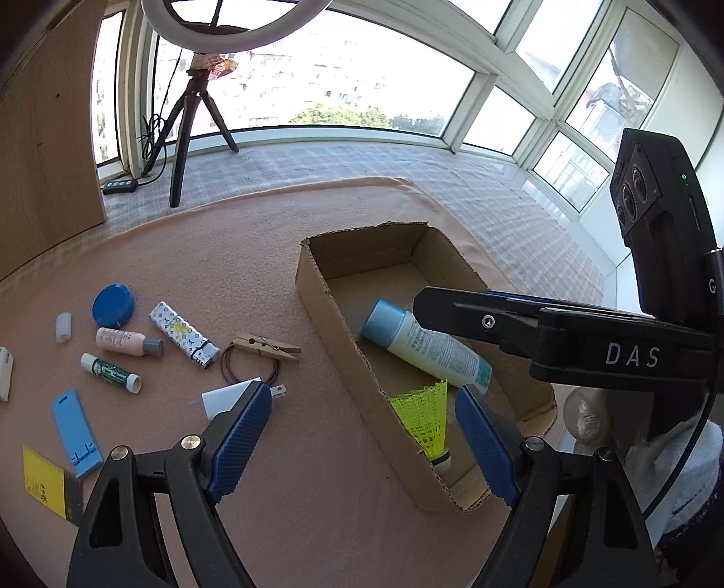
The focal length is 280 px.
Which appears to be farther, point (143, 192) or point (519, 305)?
point (143, 192)

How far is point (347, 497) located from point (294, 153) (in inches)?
21.49

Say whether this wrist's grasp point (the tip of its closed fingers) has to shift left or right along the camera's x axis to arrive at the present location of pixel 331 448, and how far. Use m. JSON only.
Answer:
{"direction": "left", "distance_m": 0.026}

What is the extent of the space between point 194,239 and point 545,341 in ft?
1.120

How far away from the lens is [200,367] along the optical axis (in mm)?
205

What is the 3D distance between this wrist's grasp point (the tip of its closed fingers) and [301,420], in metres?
0.110

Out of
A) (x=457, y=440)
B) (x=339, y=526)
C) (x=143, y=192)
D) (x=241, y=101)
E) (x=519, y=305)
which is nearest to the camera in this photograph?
(x=519, y=305)

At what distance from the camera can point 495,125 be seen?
904 mm

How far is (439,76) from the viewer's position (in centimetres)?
56.7

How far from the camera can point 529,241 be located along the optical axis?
0.582 m

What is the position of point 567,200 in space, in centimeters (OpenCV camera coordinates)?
(110.6, -58.5, 113.1)

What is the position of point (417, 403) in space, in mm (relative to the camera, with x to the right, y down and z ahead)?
(42, 75, 207)

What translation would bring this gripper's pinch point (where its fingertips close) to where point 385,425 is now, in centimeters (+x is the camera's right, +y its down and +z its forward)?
(1.6, 5.1, 5.9)

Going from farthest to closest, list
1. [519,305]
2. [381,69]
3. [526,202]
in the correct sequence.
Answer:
[526,202], [381,69], [519,305]

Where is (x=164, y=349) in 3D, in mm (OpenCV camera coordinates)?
(-178, 37, 200)

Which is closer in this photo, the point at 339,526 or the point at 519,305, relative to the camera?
the point at 519,305

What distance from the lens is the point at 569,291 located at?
0.524 m

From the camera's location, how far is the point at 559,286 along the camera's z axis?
20.14 inches

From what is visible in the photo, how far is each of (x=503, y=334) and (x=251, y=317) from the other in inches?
8.80

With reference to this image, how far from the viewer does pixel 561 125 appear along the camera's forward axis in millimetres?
939

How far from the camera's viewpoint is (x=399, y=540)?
0.554 ft

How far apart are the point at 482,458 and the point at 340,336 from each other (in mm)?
147

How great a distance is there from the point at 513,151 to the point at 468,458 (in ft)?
5.008

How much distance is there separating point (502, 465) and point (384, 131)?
2.599 ft

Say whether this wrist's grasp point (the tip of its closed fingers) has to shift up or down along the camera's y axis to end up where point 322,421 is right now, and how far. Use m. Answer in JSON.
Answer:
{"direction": "down", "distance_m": 0.059}

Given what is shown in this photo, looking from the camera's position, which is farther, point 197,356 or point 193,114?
point 193,114

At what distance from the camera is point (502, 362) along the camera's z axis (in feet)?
0.915
